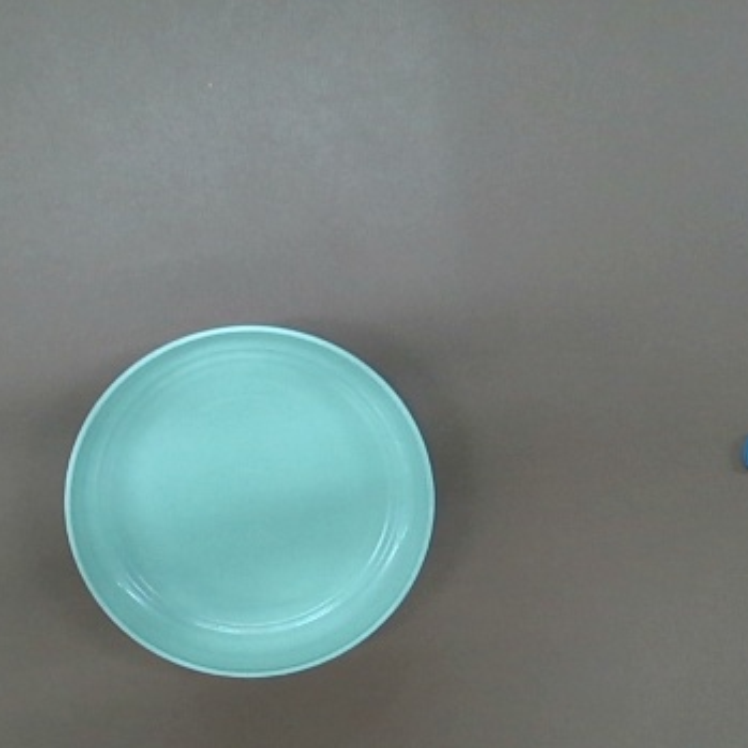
Compute the depth of the green plate near (249,479) in camera coordinates. Use centimetres. Tell me briefly. Seen from the camera, the green plate near (249,479) lies at a depth of 46.4 cm.
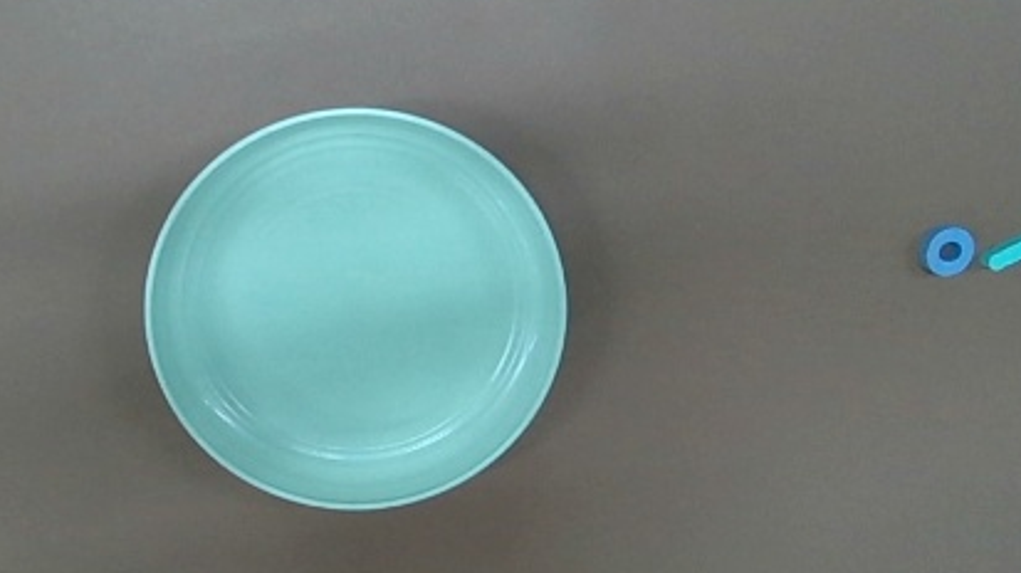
Compute the depth of the green plate near (357,302) in camera coordinates. Use centimetres. Tell me briefly. Seen from the camera, the green plate near (357,302) lies at a depth of 47.1 cm.
